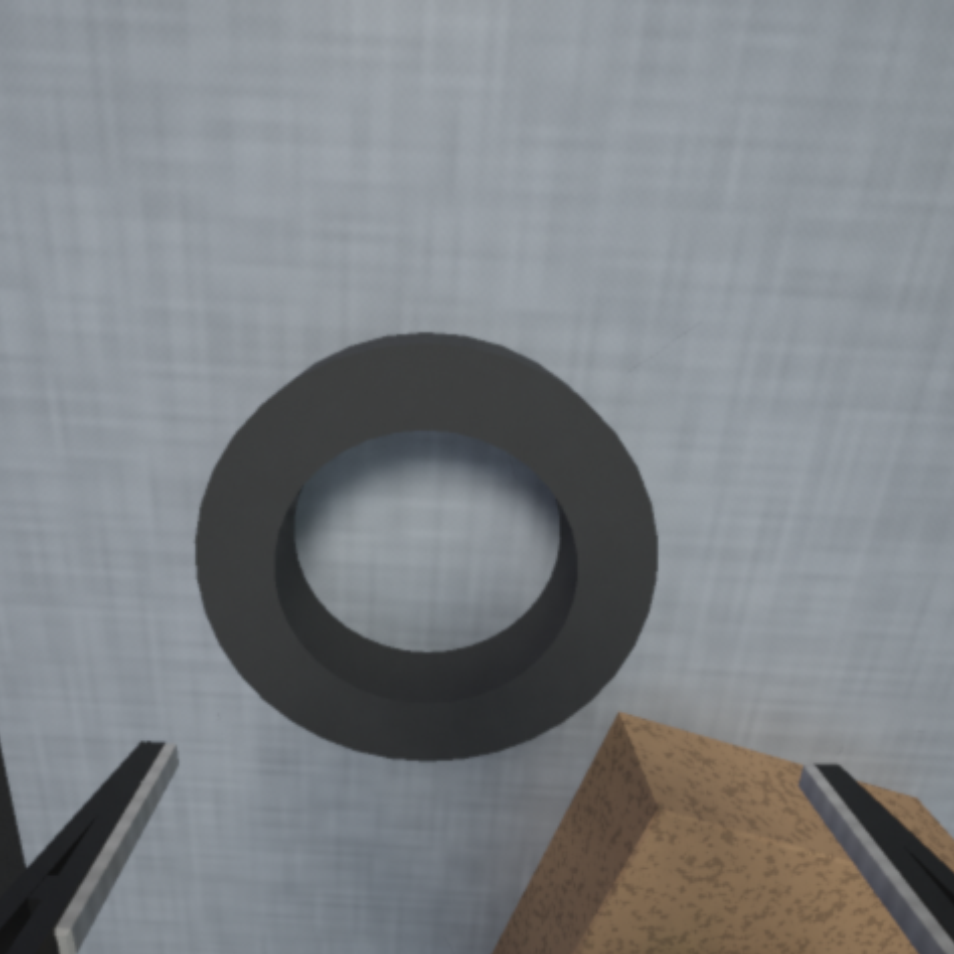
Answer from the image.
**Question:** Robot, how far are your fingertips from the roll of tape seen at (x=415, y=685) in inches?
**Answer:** 3.1

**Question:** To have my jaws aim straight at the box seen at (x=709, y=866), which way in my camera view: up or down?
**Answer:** down

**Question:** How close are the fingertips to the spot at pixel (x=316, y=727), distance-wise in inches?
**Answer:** 3.4

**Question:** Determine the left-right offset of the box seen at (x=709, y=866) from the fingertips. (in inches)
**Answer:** 2.6 right

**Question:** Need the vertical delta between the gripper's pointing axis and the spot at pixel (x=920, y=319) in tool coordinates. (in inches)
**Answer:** 2.6 up

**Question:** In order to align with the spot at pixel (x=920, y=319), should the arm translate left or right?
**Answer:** right

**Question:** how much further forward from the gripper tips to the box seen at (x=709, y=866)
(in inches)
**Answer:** 1.9

